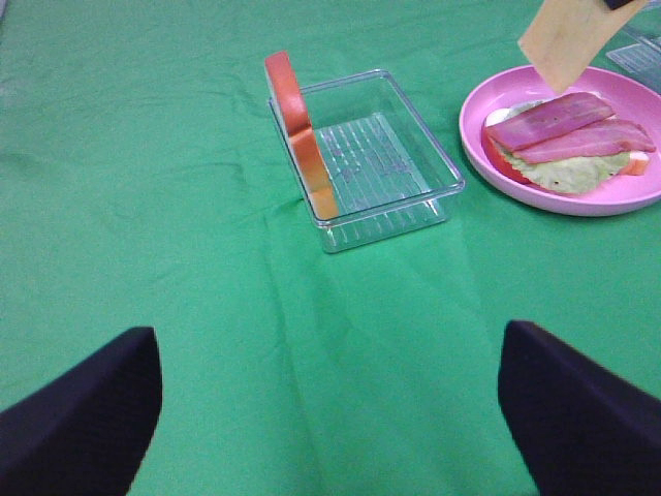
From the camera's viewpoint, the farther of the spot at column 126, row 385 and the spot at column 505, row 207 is the spot at column 505, row 207.
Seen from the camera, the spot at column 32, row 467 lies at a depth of 71 millimetres.
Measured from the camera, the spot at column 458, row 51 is 648 millimetres away.
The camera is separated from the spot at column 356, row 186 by 501 millimetres.
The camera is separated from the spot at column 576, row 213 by 445 millimetres.
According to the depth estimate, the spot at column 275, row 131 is 567 millimetres from the camera.
